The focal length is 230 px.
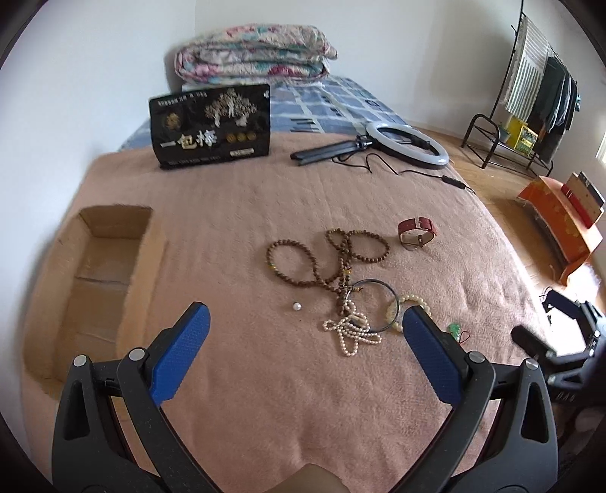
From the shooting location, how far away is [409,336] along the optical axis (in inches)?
3.92

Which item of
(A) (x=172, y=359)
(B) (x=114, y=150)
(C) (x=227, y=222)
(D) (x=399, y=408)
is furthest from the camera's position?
(B) (x=114, y=150)

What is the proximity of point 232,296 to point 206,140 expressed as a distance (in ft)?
0.99

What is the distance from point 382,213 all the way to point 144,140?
662 millimetres

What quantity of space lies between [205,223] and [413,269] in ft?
1.02

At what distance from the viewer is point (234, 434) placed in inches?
6.28

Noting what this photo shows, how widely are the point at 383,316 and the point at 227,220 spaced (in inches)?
9.92

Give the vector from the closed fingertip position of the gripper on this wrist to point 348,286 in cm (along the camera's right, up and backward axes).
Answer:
(5.3, -2.1, -13.7)

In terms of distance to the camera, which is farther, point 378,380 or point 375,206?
point 375,206

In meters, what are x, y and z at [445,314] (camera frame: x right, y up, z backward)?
(0.192, -0.103, -0.261)

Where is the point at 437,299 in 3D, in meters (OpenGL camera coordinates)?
(0.184, -0.084, -0.276)

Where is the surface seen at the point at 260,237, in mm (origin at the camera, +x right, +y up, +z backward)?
(-60, 1, -317)

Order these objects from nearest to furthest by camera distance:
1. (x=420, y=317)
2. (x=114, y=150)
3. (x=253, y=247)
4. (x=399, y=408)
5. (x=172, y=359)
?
1. (x=172, y=359)
2. (x=420, y=317)
3. (x=399, y=408)
4. (x=253, y=247)
5. (x=114, y=150)

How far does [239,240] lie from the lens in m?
0.31

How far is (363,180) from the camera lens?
435 mm

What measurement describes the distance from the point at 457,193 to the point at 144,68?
1.09 m

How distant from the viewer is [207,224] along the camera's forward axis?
1.063 feet

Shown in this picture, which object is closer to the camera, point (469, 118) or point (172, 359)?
point (172, 359)

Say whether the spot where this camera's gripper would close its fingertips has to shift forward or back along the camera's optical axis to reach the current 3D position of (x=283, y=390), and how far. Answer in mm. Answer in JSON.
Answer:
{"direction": "forward", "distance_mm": 65}

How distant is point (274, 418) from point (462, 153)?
203.1 centimetres

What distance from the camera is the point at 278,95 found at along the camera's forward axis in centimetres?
81.0

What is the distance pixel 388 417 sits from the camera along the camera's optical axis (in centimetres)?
17.8

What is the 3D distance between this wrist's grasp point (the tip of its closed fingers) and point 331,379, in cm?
13.6

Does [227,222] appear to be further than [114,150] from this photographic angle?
No

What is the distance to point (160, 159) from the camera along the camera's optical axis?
0.38m

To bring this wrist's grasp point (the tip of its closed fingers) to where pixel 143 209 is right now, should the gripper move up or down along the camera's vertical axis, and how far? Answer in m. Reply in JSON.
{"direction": "up", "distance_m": 0.073}

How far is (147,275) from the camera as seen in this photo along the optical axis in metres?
0.22
